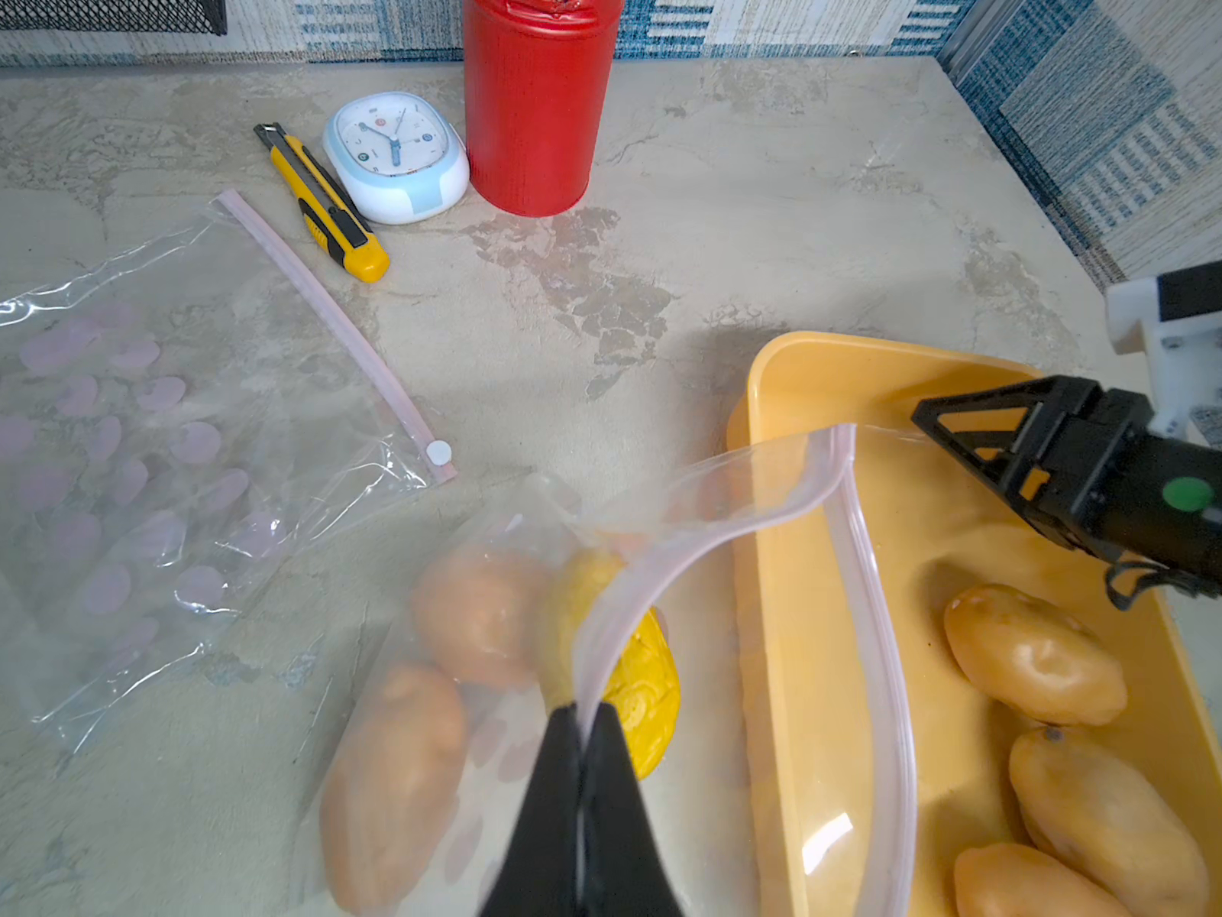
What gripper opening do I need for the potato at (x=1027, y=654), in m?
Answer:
Approx. 0.06 m
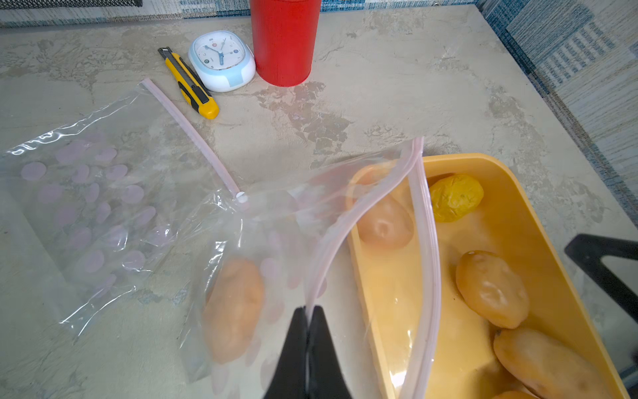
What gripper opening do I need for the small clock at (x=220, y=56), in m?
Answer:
Approx. 0.09 m
